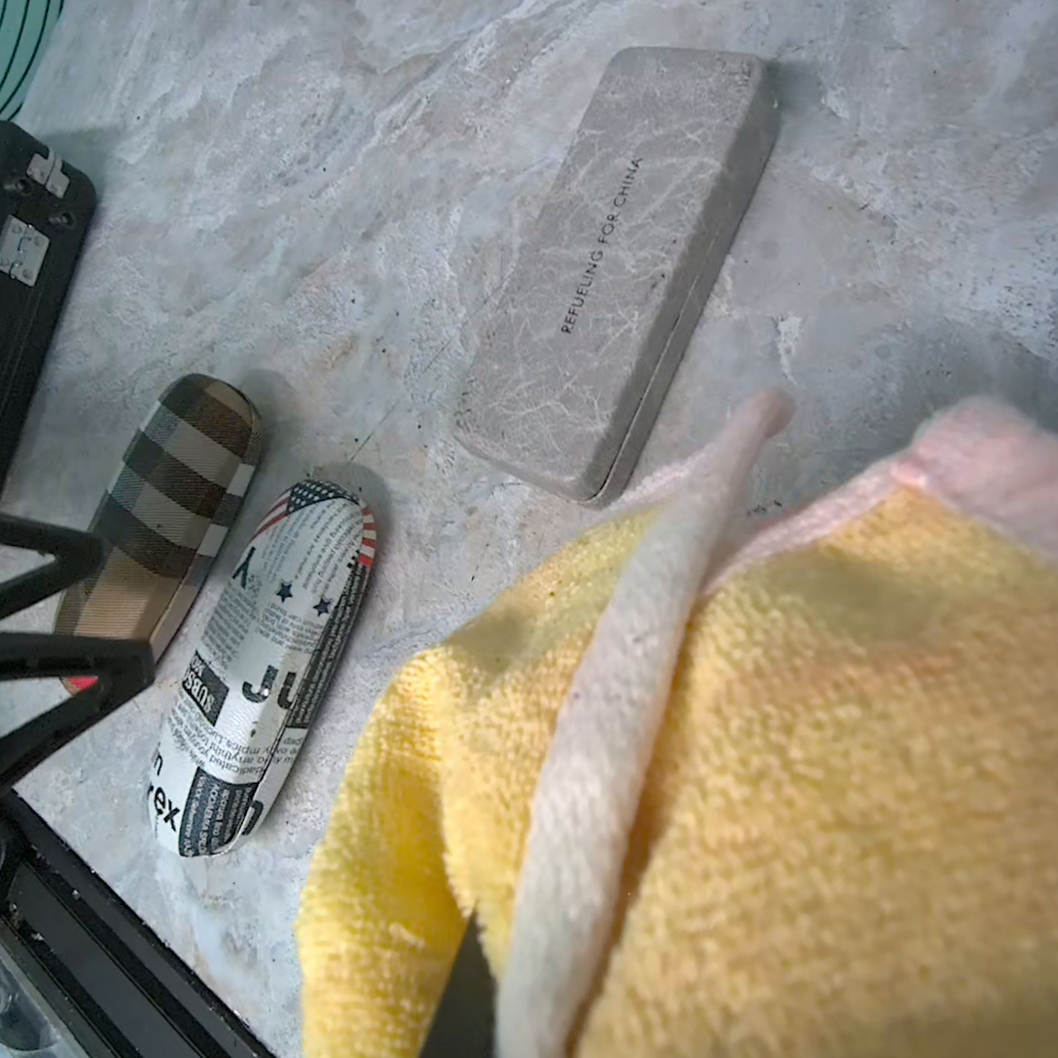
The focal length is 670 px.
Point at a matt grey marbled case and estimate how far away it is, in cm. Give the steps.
Pixel: (619, 265)
Opposite edges: (522, 478), (709, 52)
Span in pixels = sqrt((709 - 522)**2 + (478 - 52)**2) = 465 px
Actual span ~ 16.5 cm
Distance from the camera = focal length * actual span / span in pixels = 670 * 16.5 / 465 = 23.8 cm
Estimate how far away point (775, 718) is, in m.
0.08
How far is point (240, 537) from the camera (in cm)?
34.7
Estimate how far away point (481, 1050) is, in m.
0.07
